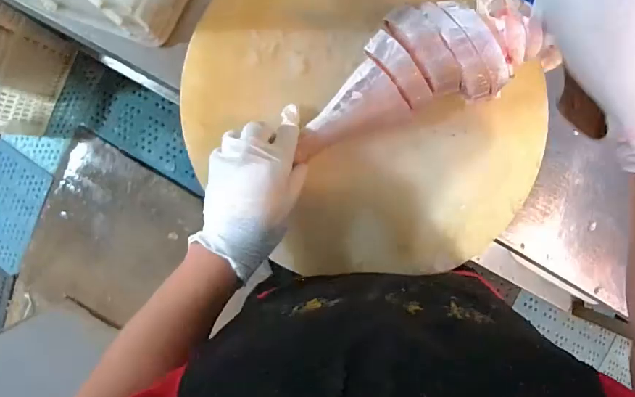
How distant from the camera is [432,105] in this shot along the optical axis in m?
0.433

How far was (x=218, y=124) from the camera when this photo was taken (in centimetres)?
44.7

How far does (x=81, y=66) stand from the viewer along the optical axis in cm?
122.6

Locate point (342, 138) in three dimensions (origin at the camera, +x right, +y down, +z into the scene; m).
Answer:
(0.024, -0.058, 0.432)

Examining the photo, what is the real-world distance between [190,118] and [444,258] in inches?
12.02

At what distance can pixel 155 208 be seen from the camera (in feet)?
4.298

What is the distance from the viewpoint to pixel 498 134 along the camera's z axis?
0.466m

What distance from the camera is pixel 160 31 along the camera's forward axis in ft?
1.482

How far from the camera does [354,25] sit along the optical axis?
44.8 cm

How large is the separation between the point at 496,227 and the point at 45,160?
1.344 m

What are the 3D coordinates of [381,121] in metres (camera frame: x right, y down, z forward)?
(0.063, -0.076, 0.434)

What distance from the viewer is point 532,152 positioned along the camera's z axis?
1.539 ft

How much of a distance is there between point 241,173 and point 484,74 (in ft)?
0.850

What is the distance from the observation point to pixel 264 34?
0.440 meters

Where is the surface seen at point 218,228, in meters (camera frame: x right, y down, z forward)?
(-0.082, 0.025, 0.365)
